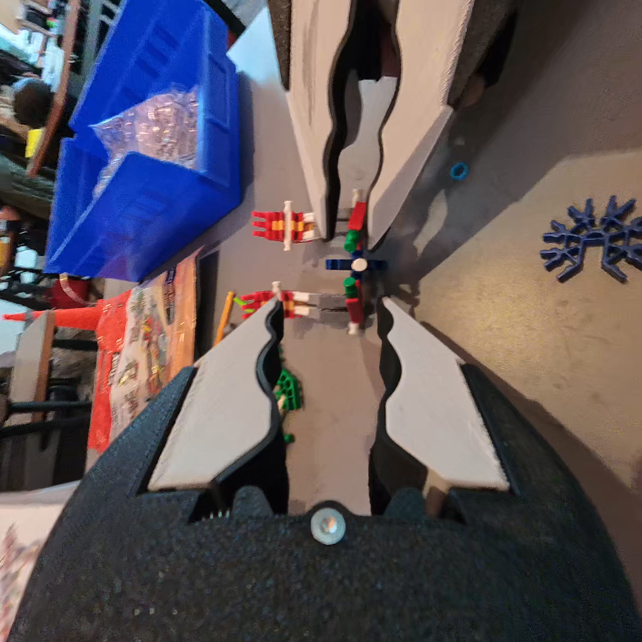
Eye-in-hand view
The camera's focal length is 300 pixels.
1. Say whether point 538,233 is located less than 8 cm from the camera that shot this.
no
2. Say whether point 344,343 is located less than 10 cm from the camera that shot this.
no
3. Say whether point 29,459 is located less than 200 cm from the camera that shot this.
yes
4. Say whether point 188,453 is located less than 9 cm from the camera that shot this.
yes
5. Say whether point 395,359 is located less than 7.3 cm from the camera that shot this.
no
